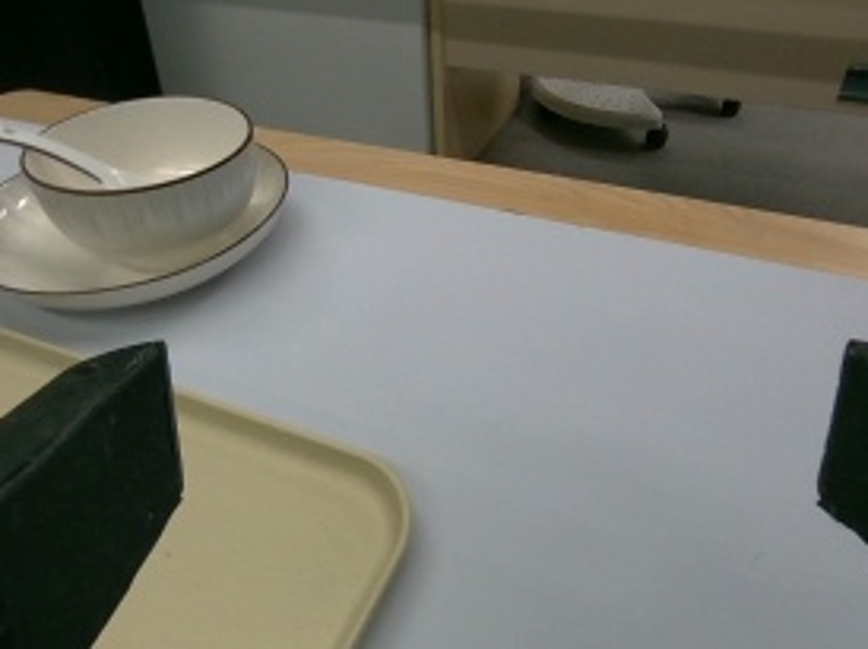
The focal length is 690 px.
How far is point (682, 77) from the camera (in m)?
1.275
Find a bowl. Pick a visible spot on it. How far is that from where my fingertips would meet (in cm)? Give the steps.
Where the fingertips would meet: at (490, 362), depth: about 11.2 cm
Bowl: at (172, 140), depth: about 39.7 cm
Ahead = object depth - fingertip depth = 39.7 - 11.2 = 28.5 cm
Right of the fingertips: about -16.1 cm
Down from the fingertips: about -11.2 cm
Total distance = sqrt(ahead^2 + right^2 + down^2) = sqrt(28.5^2 + (-16.1)^2 + (-11.2)^2) = 34.6 cm
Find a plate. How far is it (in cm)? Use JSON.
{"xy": [14, 251], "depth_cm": 38.8}
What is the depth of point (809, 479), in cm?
26.4
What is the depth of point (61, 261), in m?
0.384
